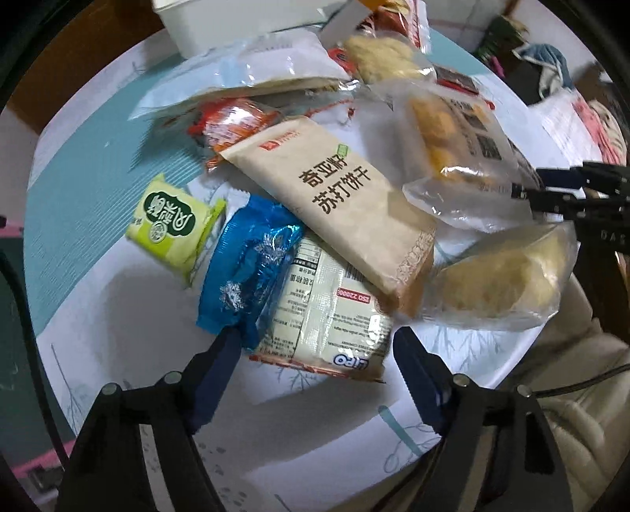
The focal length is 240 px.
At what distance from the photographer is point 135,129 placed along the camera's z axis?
0.169 meters

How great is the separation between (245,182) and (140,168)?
10.9 cm

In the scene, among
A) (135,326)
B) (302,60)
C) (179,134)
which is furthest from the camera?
(179,134)

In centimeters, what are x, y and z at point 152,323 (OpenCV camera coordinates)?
(-11.3, 4.0, 14.1)

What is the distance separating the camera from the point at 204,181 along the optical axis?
158 mm

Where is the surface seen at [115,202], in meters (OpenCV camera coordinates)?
(-0.174, -0.057, 0.155)

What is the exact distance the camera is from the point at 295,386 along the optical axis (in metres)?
0.137

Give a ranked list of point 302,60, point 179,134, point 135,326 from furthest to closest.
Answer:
point 179,134, point 135,326, point 302,60

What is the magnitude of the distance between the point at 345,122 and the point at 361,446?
0.235 m

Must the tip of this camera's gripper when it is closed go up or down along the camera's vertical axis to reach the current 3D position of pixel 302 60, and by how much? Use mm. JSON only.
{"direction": "up", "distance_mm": 174}

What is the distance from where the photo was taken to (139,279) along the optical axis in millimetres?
145

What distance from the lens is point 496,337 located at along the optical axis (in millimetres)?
142

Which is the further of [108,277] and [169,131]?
[169,131]

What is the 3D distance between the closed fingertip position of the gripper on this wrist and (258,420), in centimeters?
7.4

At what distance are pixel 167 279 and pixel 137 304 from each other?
1.36 inches

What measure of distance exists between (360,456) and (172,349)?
14.9 cm

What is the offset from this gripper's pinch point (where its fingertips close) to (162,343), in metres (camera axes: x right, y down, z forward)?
(-0.104, 0.018, 0.009)

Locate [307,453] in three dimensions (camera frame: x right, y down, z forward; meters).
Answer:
(-0.004, 0.125, 0.127)

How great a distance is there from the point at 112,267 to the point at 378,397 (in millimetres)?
221

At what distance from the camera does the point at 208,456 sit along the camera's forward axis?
0.124 meters

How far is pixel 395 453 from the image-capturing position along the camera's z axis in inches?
5.00

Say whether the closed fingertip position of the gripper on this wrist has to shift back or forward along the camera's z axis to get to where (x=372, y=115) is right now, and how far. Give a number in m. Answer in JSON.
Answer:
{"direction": "forward", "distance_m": 0.033}

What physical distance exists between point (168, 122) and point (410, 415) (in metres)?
0.314

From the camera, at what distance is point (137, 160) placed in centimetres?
16.2

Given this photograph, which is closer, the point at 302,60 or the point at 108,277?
the point at 302,60

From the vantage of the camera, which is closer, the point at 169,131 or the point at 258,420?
the point at 258,420

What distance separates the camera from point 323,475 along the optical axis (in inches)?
4.88
